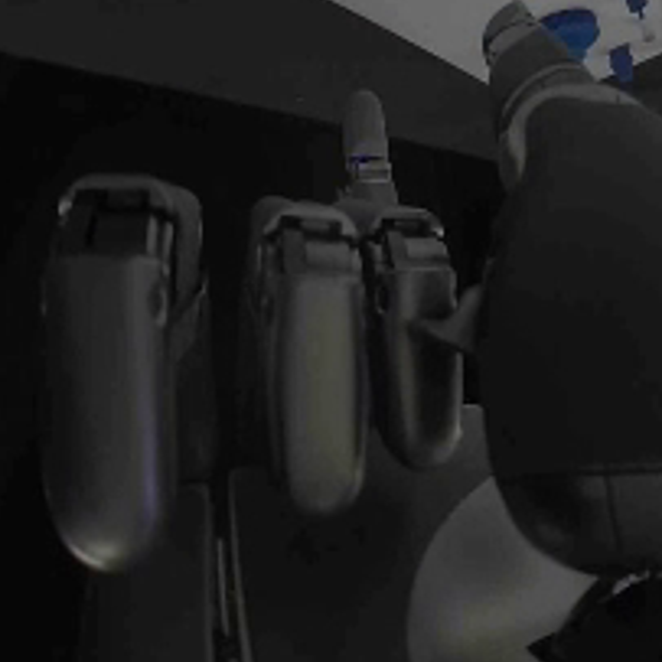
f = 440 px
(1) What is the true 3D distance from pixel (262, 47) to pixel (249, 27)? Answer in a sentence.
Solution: That's roughly 0.8 inches.
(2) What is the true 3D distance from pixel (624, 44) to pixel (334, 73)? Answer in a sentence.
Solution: That's roughly 9.7 inches.
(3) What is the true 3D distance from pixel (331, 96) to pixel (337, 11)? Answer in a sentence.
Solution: That's roughly 4.2 inches.
